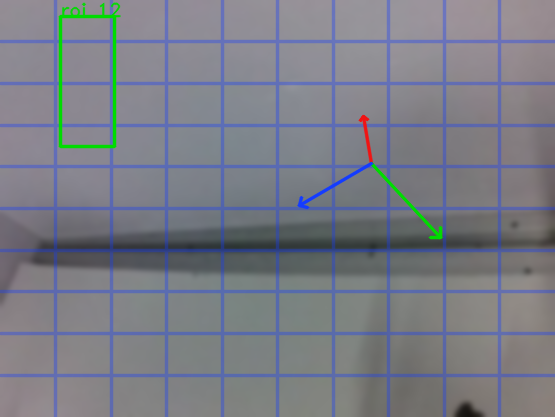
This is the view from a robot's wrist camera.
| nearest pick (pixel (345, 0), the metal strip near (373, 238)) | pixel (345, 0) |
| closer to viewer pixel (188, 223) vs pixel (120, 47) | pixel (120, 47) |
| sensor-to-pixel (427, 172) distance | 19 cm |
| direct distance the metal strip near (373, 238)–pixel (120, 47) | 16 cm |
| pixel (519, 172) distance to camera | 17 cm |
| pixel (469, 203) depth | 20 cm |
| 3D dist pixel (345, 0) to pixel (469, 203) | 12 cm |
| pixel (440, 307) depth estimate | 18 cm |
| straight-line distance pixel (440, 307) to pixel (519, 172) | 7 cm |
